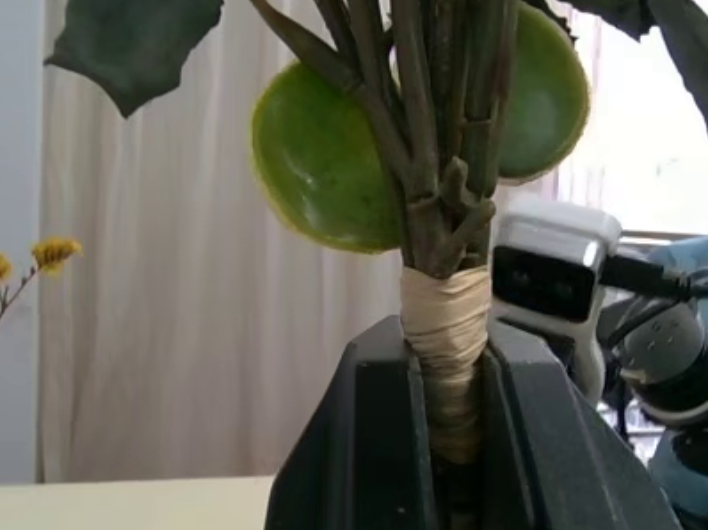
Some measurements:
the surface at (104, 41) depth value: 92 millimeters.
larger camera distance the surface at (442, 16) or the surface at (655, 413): The surface at (655, 413).
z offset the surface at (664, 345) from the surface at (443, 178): 299 millimeters.
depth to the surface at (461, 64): 78 millimeters.
